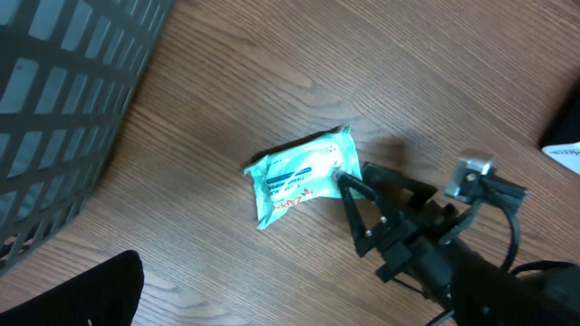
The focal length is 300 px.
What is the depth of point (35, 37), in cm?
12.8
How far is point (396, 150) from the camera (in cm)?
35.0
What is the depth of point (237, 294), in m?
0.35
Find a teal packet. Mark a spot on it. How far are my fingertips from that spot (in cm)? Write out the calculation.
Where the fingertips would meet: at (288, 267), depth ~ 9.5 cm
Teal packet: at (293, 173), depth ~ 31.7 cm
Forward = object depth - fingertip depth = 31.7 - 9.5 = 22.2 cm
Right of the fingertips ~ 0.3 cm
Down from the fingertips ~ -2.3 cm
Distance = sqrt(forward**2 + right**2 + down**2) = sqrt(22.2**2 + 0.3**2 + (-2.3)**2) = 22.3 cm
